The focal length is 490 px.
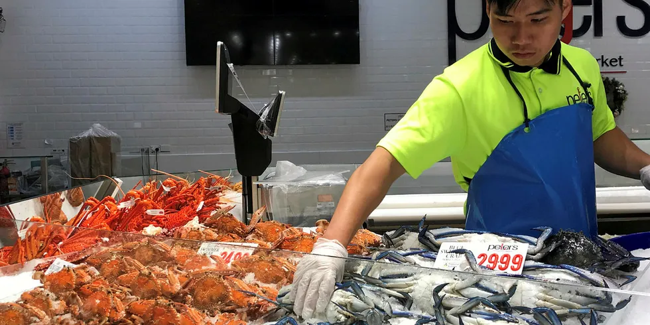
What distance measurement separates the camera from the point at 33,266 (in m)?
1.27

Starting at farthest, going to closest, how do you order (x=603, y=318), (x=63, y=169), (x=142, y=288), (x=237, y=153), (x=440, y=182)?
(x=63, y=169), (x=440, y=182), (x=237, y=153), (x=142, y=288), (x=603, y=318)

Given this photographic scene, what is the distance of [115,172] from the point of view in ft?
15.4

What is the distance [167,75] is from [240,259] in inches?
183

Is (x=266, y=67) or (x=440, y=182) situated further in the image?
(x=266, y=67)

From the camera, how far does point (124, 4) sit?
17.1ft

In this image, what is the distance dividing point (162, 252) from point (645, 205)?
220 centimetres

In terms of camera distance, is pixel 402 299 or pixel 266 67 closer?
pixel 402 299

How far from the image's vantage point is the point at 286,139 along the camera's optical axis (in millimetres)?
5309

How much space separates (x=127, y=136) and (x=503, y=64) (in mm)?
4655

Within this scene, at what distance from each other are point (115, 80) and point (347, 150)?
8.58 ft

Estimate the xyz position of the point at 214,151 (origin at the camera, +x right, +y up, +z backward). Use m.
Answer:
(-1.20, 0.12, -5.34)

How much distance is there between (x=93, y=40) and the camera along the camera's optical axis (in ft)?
17.2

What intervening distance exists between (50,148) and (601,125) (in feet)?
17.5

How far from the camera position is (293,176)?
7.80 ft

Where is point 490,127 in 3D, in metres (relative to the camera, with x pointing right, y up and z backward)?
(0.48, 0.10, -1.43)

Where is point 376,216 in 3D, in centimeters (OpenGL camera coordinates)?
(24, -25, -227)

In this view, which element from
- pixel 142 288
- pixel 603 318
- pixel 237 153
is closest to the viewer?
pixel 603 318

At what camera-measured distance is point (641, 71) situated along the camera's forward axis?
5215 millimetres

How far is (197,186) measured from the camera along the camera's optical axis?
2.40 meters

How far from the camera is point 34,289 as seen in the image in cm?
114

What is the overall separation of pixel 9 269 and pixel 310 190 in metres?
1.17
